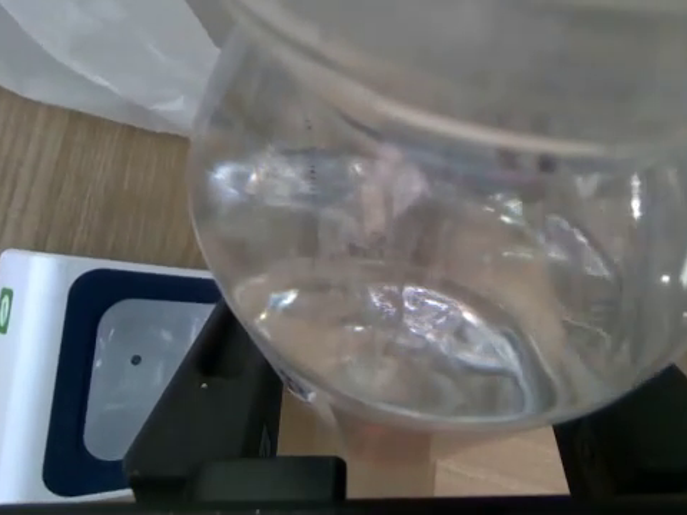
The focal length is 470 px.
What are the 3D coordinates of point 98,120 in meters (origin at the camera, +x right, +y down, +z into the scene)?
(-0.119, -0.066, 0.229)

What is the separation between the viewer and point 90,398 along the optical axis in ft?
0.557

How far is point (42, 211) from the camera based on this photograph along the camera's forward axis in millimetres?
214

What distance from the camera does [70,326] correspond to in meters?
0.169

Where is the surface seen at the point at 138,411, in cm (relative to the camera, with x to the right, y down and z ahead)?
(-7.8, 5.8, 17.9)

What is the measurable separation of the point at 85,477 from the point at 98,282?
71 millimetres

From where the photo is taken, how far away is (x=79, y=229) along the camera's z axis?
0.730 feet

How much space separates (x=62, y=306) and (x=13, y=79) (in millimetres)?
107

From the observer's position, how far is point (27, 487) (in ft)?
0.532

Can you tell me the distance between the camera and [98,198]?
229 mm

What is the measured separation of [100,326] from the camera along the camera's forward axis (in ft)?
0.569

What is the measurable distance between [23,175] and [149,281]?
0.083 meters

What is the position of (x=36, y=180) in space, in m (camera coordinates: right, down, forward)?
(-0.138, -0.034, 0.213)

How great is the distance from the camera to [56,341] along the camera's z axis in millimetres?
165

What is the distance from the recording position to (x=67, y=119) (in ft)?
0.727
